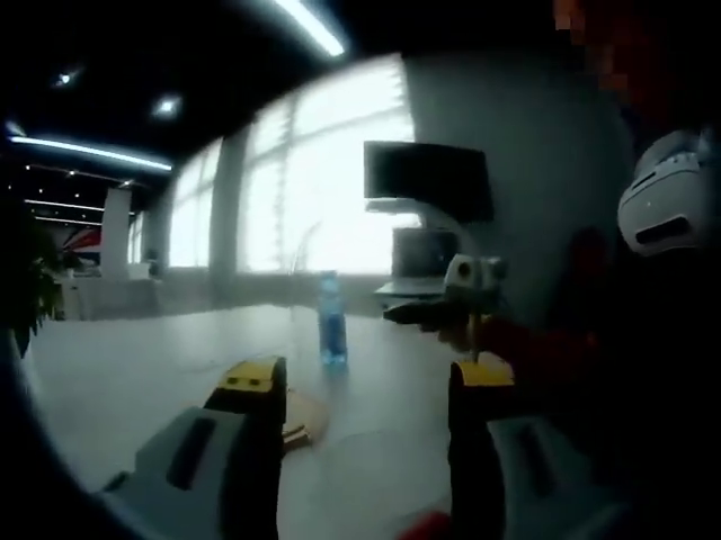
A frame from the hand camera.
- please estimate depth for pixel (531, 143)
- 101.8 centimeters
- Pixel (312, 102) is how far from pixel (421, 403)?
- 246.4 centimeters
- Pixel (421, 403) and pixel (534, 181): which of them is farther from the lens?
- pixel (534, 181)
